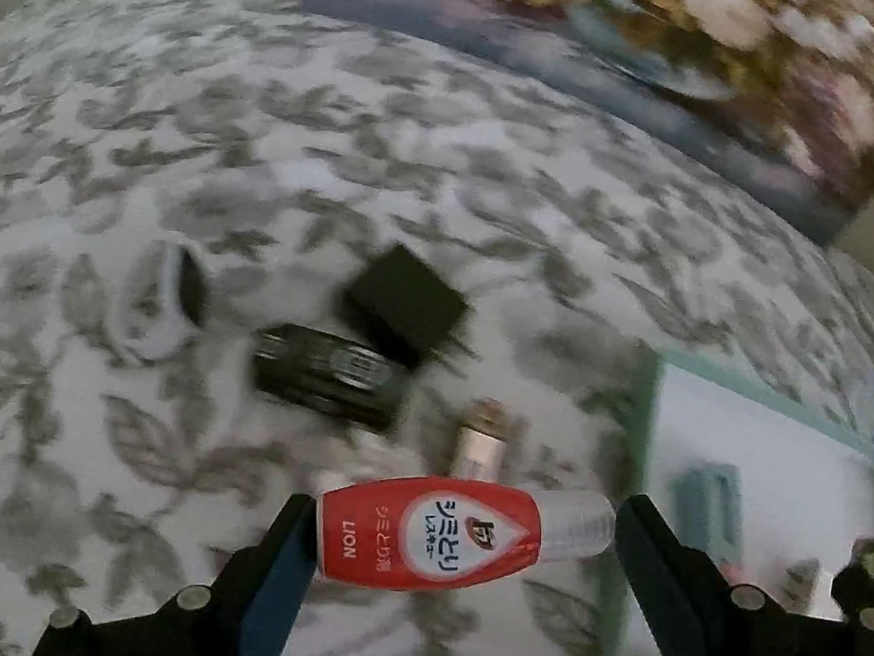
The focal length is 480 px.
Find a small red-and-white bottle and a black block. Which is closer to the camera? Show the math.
Small red-and-white bottle: at (437, 533), depth: about 10.0 cm
Black block: at (407, 302), depth: about 20.9 cm
Comparison: 10.0 < 20.9
Answer: small red-and-white bottle
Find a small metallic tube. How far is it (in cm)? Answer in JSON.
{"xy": [481, 438], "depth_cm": 20.1}
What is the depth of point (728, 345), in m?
0.290
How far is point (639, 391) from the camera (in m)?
0.245
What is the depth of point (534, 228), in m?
0.281
